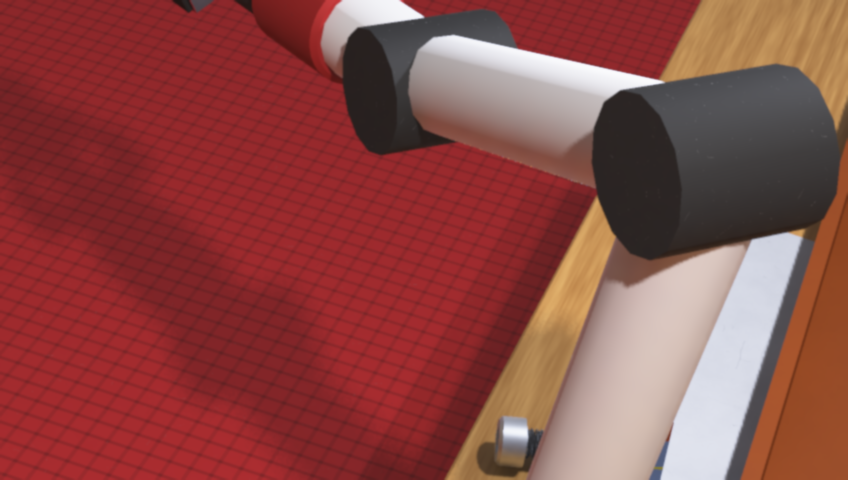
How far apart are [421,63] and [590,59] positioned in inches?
78.52

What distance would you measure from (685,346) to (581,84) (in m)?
0.125

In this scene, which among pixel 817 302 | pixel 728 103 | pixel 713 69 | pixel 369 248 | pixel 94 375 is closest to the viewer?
pixel 728 103

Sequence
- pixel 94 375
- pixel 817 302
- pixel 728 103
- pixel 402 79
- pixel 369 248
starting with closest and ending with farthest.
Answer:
1. pixel 728 103
2. pixel 402 79
3. pixel 817 302
4. pixel 94 375
5. pixel 369 248

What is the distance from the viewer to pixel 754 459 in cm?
137.5

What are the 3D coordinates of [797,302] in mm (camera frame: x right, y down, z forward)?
(241, 40, 1507)

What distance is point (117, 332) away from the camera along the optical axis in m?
2.568

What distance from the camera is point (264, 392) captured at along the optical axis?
2515 millimetres

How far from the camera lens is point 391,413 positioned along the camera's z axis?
8.240ft

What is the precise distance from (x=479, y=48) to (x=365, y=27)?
0.299 ft

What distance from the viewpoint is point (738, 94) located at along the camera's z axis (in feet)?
2.969

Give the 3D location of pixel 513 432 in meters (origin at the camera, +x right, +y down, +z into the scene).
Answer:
(0.055, 0.119, 1.441)

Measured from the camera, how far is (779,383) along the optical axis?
143.6 cm

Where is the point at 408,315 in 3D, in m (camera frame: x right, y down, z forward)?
(-0.018, 0.086, 2.654)

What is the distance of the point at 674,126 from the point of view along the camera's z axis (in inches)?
34.87

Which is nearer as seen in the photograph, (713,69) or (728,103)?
(728,103)

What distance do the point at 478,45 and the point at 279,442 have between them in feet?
4.424

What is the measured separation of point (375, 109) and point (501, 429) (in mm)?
306

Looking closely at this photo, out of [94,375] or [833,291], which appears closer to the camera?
[833,291]

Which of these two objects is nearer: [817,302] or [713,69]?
[817,302]

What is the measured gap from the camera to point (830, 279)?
65.21 inches

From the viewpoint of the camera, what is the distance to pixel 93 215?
2.737 meters

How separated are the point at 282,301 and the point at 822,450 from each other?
4.003ft
